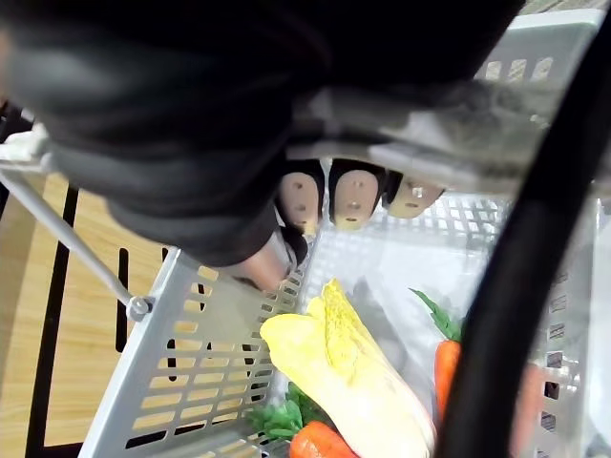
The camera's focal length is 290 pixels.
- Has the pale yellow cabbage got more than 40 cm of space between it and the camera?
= no
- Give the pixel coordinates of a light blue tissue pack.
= no light blue tissue pack in this image
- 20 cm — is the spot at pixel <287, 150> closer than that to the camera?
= yes
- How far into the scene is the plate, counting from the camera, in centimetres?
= no plate in view
